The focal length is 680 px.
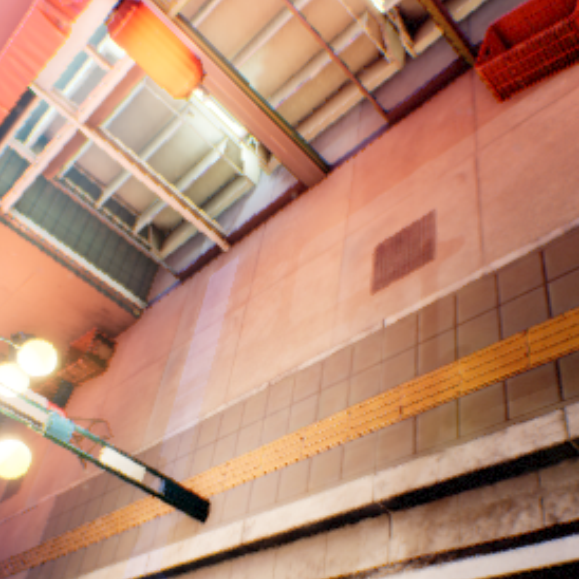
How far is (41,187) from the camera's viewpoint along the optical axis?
1029 centimetres

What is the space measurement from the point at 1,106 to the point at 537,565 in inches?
252

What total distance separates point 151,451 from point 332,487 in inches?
127

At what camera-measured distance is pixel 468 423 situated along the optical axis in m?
4.37

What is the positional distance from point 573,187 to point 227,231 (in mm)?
5645

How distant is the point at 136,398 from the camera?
873 centimetres

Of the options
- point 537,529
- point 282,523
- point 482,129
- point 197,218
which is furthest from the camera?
point 197,218

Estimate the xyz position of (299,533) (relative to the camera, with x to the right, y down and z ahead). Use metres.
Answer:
(0.07, 1.90, 5.01)

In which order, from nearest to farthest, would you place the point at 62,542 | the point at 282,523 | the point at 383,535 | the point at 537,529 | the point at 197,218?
the point at 537,529
the point at 383,535
the point at 282,523
the point at 62,542
the point at 197,218

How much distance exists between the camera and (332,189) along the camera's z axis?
815 centimetres

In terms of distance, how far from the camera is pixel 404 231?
6.43 m

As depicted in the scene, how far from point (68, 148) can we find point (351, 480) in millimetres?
5944

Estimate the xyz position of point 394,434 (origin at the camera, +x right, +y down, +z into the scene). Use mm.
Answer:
(753, 1062, 4806)

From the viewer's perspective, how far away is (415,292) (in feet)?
18.7

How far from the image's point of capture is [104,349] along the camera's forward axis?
408 inches

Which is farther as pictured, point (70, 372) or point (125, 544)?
point (70, 372)

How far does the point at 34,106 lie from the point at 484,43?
200 inches

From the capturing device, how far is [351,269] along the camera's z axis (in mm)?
6702

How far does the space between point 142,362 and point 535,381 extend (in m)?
6.26

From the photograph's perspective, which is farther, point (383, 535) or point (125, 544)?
point (125, 544)

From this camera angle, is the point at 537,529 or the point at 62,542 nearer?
the point at 537,529

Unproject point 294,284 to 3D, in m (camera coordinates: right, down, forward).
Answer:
(0.05, -0.01, 7.39)

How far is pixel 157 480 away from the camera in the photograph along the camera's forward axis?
273 inches
